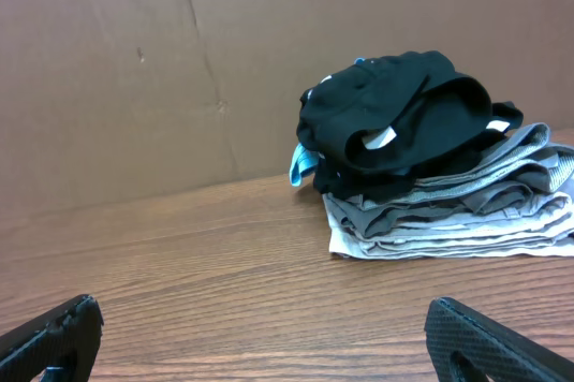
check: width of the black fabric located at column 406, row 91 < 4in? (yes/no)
no
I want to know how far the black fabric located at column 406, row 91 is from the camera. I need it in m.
0.355m
